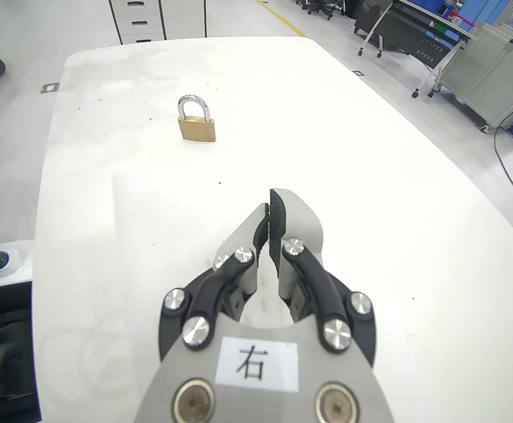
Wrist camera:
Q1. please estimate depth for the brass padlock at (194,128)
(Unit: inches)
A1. 10.0

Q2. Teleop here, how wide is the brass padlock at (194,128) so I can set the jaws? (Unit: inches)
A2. 1.6

